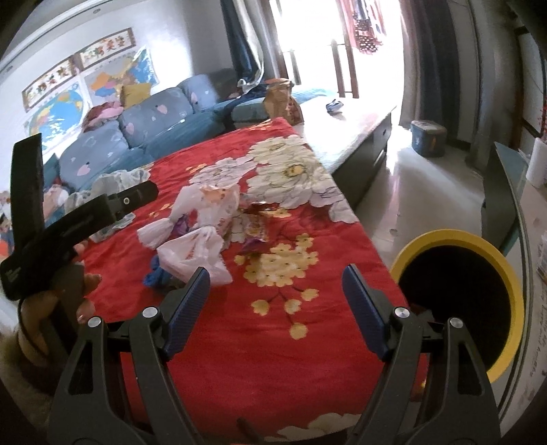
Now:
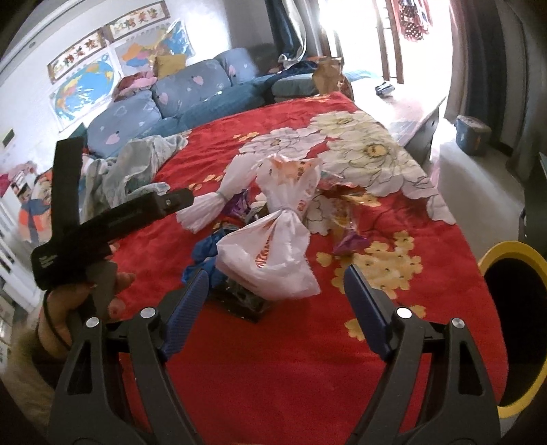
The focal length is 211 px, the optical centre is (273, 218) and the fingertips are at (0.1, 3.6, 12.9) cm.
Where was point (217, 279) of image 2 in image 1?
[166, 277]
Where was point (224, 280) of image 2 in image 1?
[169, 277]
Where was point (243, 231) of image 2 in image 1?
[176, 241]
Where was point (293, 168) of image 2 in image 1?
[216, 194]
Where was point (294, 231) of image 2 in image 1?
[207, 238]
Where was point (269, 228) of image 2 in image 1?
[195, 238]
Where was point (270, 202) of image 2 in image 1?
[199, 222]
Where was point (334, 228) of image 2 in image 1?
[246, 236]
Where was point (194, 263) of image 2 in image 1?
[151, 271]
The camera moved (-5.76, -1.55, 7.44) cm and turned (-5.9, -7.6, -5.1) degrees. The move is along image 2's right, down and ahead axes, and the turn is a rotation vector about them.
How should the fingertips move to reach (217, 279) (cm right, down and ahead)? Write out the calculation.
In image 1: (166, 277)
Lens distortion: too large to triangulate
Estimated depth ~ 17.9 cm
Right of the camera ~ -5.0 cm
Down from the camera ~ 5.5 cm
From the fingertips = (right, down, depth) - fingertips = (-5.0, 5.5, 17.9) - (0.1, 3.6, 12.9) = (-5.1, 1.9, 5.0) cm
Between the fingers? no
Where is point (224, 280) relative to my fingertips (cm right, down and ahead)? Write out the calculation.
In image 1: (169, 277)
Lens distortion: too large to triangulate
Estimated depth ~ 17.9 cm
Right of the camera ~ -4.3 cm
Down from the camera ~ 5.5 cm
From the fingertips = (right, down, depth) - fingertips = (-4.3, 5.5, 17.9) - (0.1, 3.6, 12.9) = (-4.4, 1.9, 5.0) cm
Between the fingers? no
